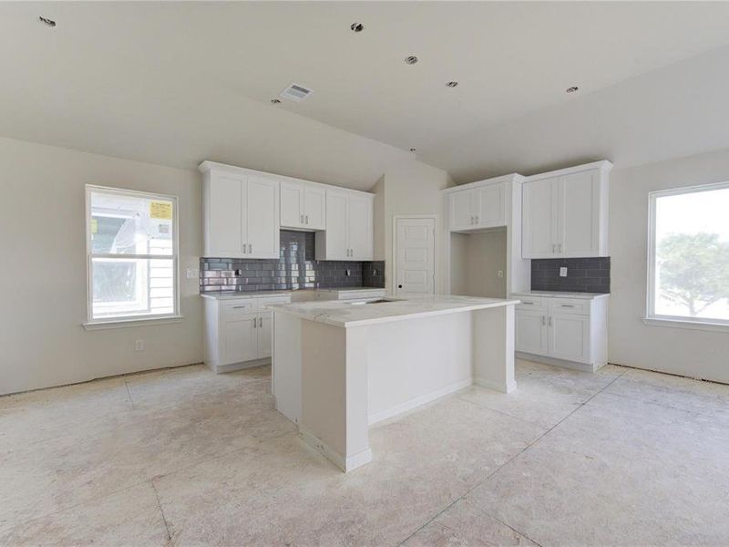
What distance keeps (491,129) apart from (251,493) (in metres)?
4.45

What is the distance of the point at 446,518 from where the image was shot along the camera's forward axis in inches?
66.1

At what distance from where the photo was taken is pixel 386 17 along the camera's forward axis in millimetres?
2383

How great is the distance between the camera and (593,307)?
13.3 feet

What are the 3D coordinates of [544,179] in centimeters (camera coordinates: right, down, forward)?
(239, -126, 462)

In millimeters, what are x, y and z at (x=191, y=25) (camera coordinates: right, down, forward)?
(-1241, -1779, 2386)

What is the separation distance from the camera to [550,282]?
4.89 metres

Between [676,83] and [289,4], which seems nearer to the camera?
[289,4]

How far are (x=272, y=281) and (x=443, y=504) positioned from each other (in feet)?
12.3

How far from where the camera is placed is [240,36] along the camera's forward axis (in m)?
2.51

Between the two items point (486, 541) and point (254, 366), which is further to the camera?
point (254, 366)

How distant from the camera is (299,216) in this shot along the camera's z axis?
15.8 feet

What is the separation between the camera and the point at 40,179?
3.29m

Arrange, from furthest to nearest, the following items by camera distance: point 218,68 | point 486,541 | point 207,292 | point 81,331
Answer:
point 207,292 > point 81,331 > point 218,68 > point 486,541

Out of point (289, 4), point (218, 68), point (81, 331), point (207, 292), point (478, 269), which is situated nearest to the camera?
point (289, 4)

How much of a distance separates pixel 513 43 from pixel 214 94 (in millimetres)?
2688

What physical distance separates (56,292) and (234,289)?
1.83 metres

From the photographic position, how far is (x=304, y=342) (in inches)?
93.7

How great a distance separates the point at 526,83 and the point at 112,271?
473 cm

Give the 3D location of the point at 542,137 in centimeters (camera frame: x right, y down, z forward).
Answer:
(217, -167, 424)

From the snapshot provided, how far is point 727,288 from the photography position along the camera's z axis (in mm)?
3741

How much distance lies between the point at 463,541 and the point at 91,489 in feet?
6.49

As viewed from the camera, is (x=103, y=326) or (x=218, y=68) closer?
(x=218, y=68)
